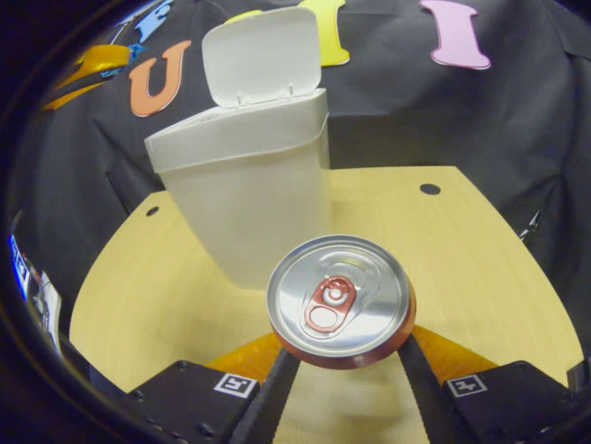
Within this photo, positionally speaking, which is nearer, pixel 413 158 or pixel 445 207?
pixel 445 207

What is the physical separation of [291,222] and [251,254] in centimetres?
8.0

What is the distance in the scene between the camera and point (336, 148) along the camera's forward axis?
0.61m

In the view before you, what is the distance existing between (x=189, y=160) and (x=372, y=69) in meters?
0.51

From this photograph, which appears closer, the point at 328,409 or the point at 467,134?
the point at 328,409

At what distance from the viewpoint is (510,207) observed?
58.0cm

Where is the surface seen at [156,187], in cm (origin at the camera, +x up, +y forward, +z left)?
(16.6, 82.2, 56.9)

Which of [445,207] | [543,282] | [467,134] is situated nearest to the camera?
[543,282]

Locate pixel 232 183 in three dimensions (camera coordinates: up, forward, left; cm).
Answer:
(4.2, 21.7, 6.1)

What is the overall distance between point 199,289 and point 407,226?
39.6 cm

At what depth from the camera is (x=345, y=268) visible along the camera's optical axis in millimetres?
99

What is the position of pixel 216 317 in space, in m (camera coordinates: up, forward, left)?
(-0.156, 0.317, 0.127)

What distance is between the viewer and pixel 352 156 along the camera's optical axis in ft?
2.04

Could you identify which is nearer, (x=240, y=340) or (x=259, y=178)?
(x=259, y=178)

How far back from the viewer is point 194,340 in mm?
286

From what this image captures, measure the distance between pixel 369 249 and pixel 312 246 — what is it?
27mm

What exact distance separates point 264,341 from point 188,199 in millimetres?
188

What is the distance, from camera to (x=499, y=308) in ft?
0.70

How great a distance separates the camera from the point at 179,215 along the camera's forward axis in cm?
61.1

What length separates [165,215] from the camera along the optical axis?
0.64m

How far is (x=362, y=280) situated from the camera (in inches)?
3.69

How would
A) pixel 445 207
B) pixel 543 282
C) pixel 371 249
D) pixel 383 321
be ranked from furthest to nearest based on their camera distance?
pixel 445 207
pixel 543 282
pixel 371 249
pixel 383 321

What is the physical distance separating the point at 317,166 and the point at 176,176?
0.15 metres
